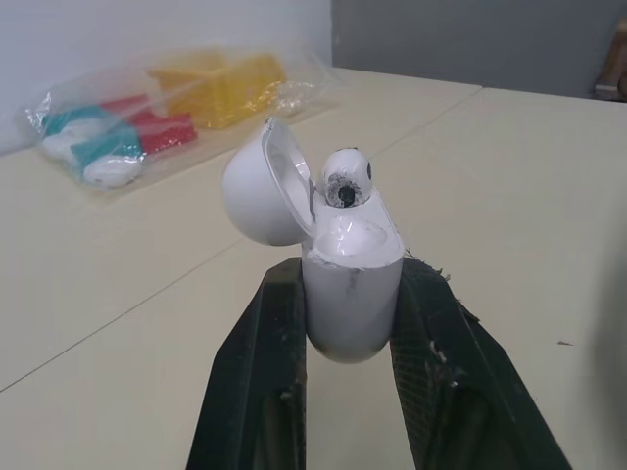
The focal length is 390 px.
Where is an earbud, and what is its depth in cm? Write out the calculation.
Position in the image: (345, 186)
Endpoints: (345, 149), (345, 207)
Apparent size = 207 - 149 = 58 px
Physical size ≈ 1.2 cm
Depth = focal length * physical size / apparent size = 390 * 1.2 / 58 = 8.1 cm
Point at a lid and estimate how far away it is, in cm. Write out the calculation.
Position in the image: (266, 183)
Endpoints: (247, 145), (292, 244)
Apparent size = sqrt((292 - 247)^2 + (244 - 145)^2) = 109 px
Physical size ≈ 2.1 cm
Depth = focal length * physical size / apparent size = 390 * 2.1 / 109 = 7.5 cm
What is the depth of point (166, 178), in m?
0.411
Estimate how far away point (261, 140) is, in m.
0.071
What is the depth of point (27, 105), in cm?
49.6
